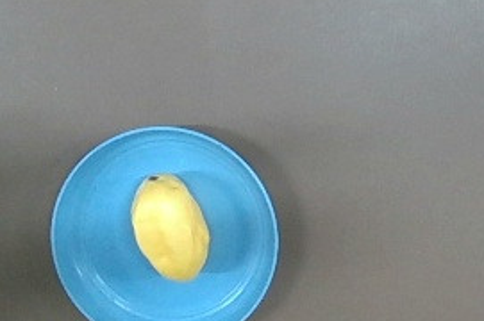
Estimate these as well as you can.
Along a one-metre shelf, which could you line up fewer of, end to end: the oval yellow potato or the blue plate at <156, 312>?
the blue plate
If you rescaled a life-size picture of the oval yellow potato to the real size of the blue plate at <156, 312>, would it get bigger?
yes
